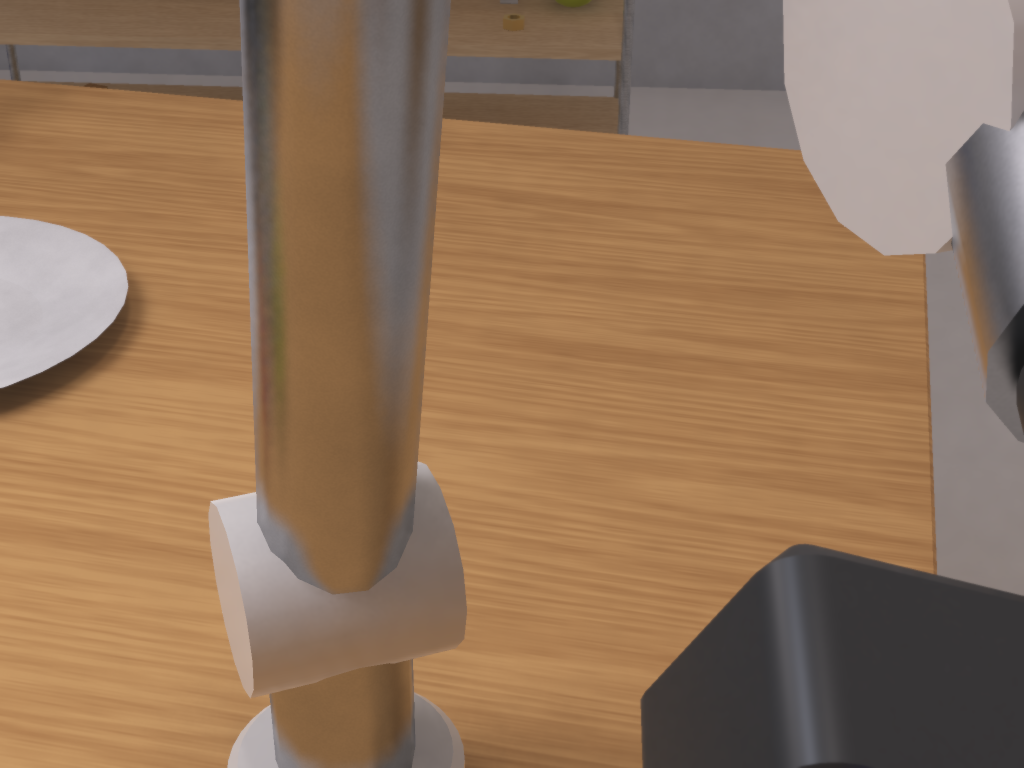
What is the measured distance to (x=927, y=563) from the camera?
697 mm

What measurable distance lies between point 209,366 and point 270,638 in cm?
39.6

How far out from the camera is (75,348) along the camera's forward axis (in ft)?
2.685

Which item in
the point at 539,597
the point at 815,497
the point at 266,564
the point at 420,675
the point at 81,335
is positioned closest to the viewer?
the point at 266,564

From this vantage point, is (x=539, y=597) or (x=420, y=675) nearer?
(x=420, y=675)

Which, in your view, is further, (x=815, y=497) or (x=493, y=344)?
(x=493, y=344)

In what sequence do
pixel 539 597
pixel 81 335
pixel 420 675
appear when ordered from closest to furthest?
pixel 420 675 < pixel 539 597 < pixel 81 335

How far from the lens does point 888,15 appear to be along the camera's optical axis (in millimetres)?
239

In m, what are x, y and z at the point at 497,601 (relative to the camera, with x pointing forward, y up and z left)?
(0.671, -0.095, 0.006)

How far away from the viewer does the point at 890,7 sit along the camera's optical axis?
238 mm

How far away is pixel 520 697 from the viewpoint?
61.9cm

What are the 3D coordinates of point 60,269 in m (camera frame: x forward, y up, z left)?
(0.915, 0.068, 0.269)

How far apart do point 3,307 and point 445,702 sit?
0.419 m

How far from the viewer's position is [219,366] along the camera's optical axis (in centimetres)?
84.2

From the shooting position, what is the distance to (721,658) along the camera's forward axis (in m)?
0.144

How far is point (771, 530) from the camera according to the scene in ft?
2.355

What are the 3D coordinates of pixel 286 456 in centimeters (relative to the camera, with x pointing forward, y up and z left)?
(43.5, -2.1, 6.4)

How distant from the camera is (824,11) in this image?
0.838ft

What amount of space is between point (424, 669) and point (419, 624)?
0.155 m

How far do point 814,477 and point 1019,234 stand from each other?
1.836 ft

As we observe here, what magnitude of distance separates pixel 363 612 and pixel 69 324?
1.459 ft
